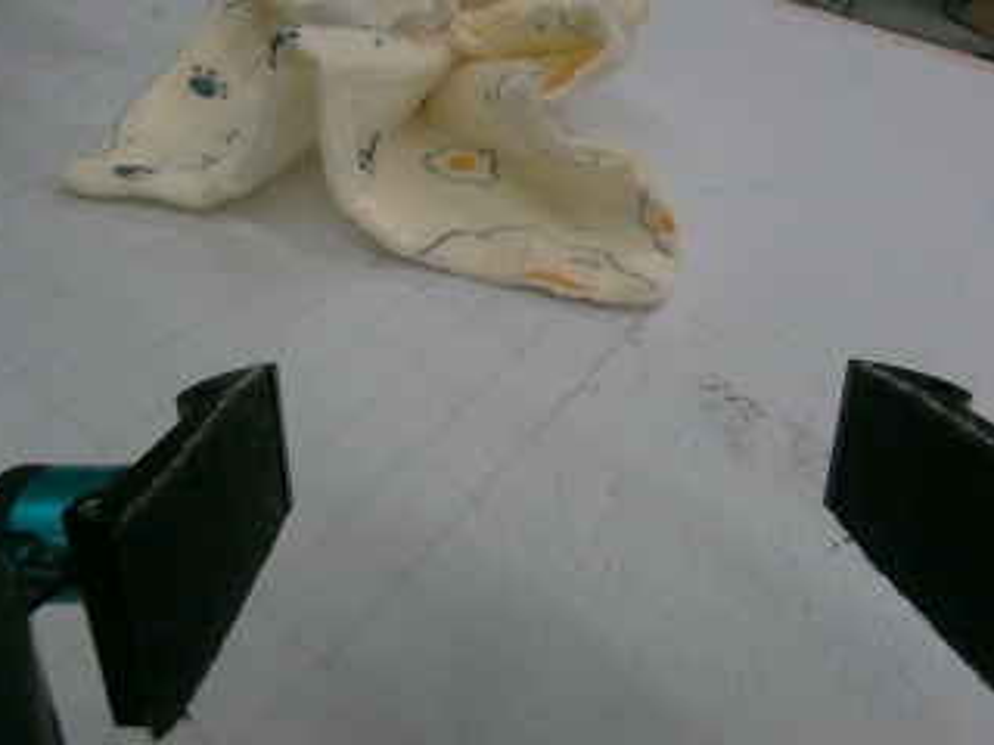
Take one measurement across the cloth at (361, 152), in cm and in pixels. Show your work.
Physical size ≈ 18.6 cm
Opposite edges: (94, 152), (619, 152)
Size in the image = 619 − 94 = 525 px
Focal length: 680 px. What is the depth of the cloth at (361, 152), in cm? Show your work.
Depth = focal length × physical size ÷ size in the image = 680 × 18.6 ÷ 525 = 24.1 cm
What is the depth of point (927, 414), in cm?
7.9
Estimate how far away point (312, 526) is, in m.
0.154
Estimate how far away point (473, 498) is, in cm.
16.1
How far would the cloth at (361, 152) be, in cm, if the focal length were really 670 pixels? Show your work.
Depth = focal length × physical size ÷ size in the image = 670 × 18.6 ÷ 525 = 23.7 cm
